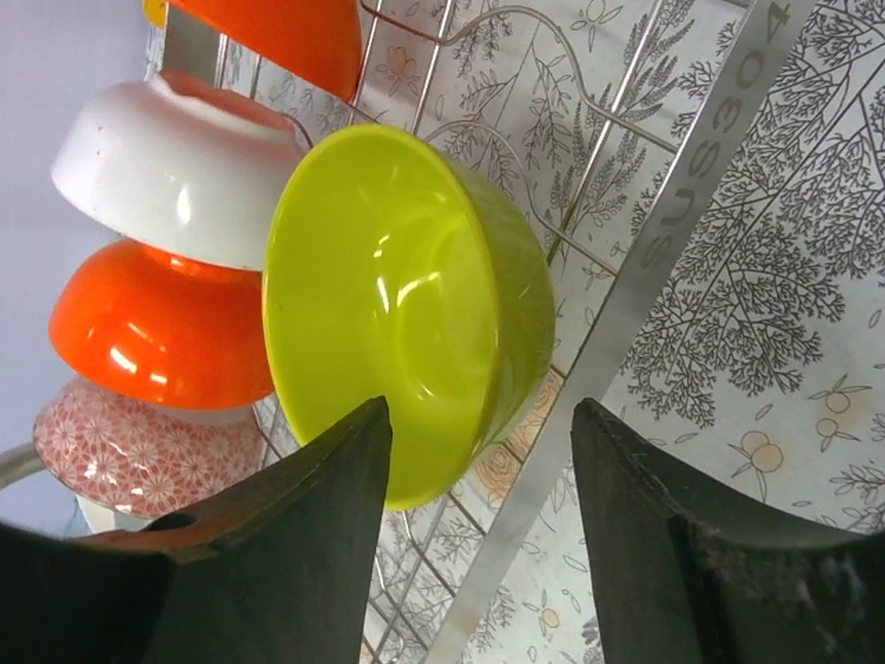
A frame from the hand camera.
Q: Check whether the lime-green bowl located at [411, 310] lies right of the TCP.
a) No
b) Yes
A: a
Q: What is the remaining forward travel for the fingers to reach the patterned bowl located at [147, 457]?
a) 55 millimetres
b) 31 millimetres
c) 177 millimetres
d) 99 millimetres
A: a
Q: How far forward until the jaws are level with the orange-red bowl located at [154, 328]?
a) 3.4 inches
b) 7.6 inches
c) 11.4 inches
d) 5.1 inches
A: a
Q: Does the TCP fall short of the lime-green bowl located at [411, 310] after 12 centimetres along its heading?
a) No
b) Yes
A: a
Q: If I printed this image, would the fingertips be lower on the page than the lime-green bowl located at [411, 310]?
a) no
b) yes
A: b
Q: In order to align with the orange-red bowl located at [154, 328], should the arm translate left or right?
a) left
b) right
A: a
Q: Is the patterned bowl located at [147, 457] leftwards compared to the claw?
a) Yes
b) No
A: a
